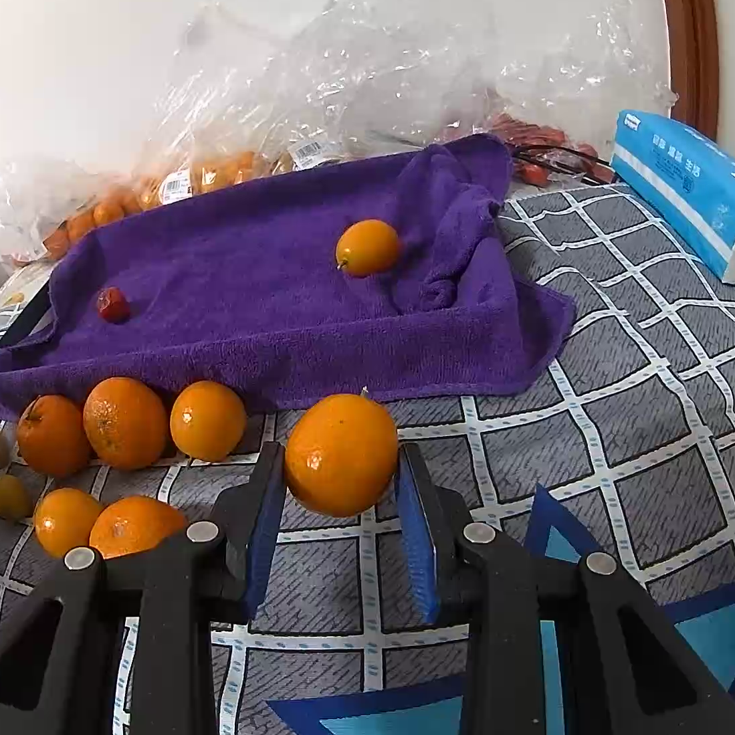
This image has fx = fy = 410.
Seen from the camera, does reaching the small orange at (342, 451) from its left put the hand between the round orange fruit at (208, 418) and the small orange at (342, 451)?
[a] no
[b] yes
b
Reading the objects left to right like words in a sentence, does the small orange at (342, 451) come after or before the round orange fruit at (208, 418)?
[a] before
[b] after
b
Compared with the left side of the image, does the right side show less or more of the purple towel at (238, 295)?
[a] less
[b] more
a
